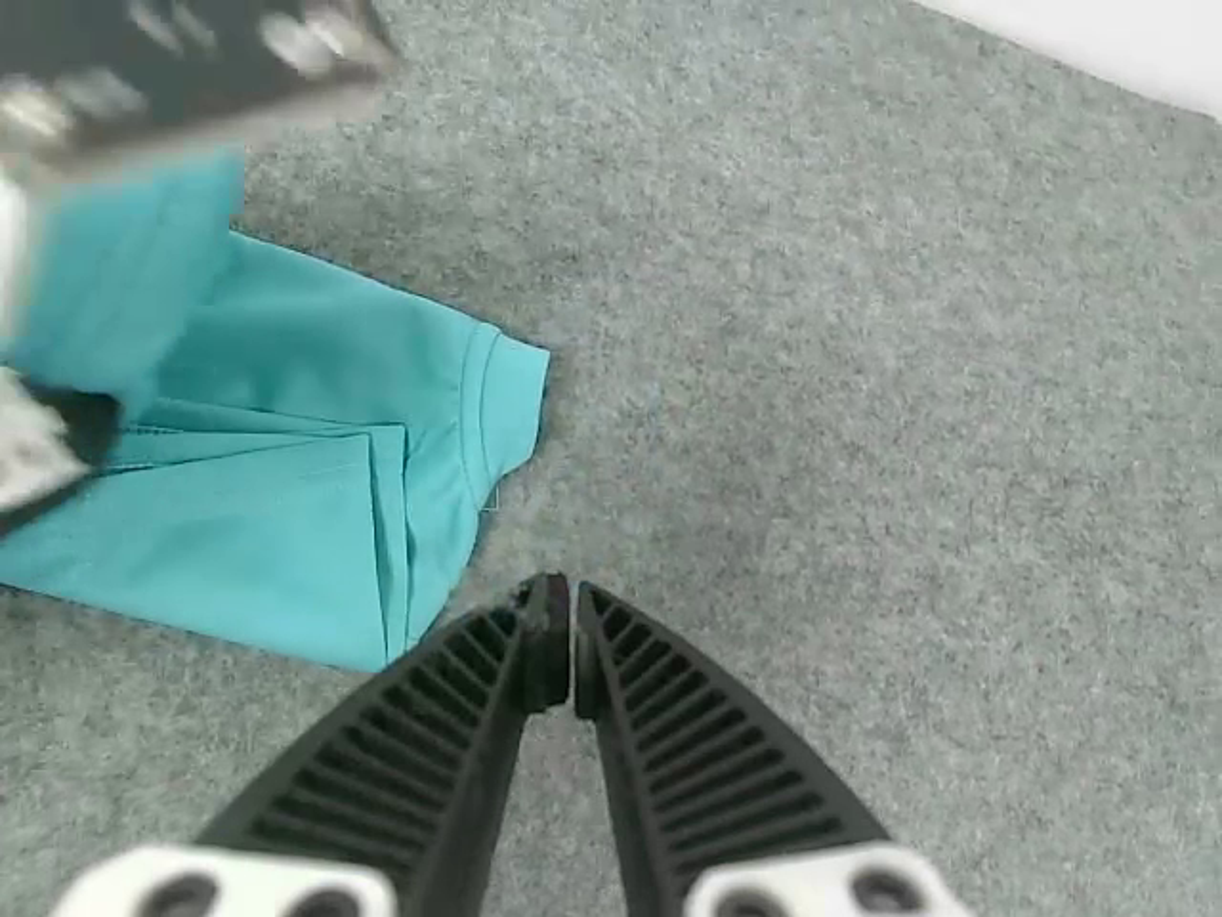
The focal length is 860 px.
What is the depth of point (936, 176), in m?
0.430
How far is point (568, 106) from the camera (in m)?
0.370
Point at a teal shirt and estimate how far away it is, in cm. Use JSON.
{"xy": [289, 478], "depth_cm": 28.7}
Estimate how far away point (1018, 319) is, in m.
0.426
